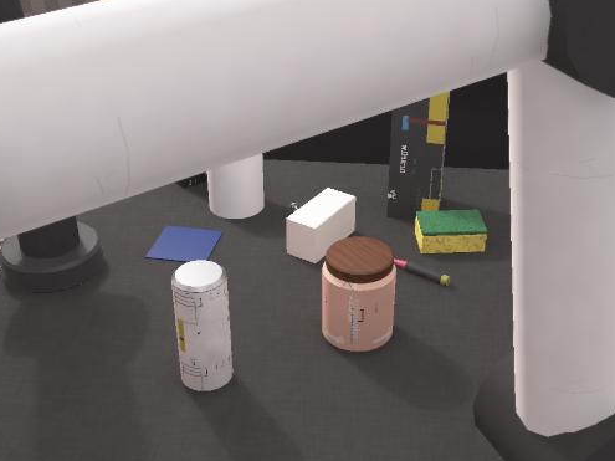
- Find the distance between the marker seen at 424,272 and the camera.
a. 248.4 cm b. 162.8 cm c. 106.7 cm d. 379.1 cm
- c. 106.7 cm
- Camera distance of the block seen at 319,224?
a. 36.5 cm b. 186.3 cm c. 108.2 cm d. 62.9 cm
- c. 108.2 cm
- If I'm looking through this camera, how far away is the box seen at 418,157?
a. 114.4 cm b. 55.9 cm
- a. 114.4 cm
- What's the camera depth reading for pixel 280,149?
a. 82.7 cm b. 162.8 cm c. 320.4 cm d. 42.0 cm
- b. 162.8 cm
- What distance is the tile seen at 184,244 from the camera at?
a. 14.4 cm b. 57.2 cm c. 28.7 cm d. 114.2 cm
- d. 114.2 cm
